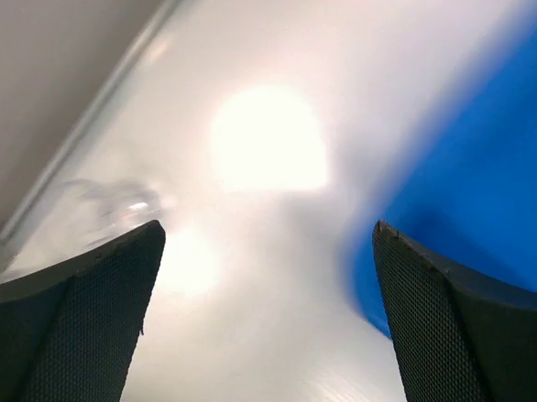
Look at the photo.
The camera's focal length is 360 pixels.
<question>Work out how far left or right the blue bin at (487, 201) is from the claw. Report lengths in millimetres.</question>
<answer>right 213 millimetres</answer>
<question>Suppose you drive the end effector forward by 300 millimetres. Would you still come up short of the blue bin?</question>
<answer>no</answer>
